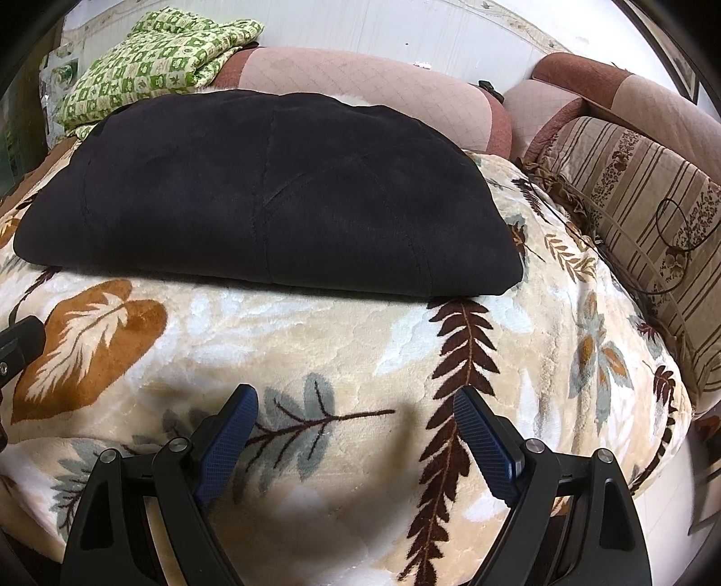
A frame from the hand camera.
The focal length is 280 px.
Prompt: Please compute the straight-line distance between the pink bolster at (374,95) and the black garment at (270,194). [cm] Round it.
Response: Straight line: 55 cm.

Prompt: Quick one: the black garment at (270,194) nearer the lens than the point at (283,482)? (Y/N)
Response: N

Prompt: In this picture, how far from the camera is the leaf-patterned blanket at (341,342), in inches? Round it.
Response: The depth is 6 in.

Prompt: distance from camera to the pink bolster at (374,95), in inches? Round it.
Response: 19 in.

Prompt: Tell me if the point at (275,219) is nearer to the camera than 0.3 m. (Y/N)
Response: Y

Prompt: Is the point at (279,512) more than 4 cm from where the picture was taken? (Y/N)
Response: Y

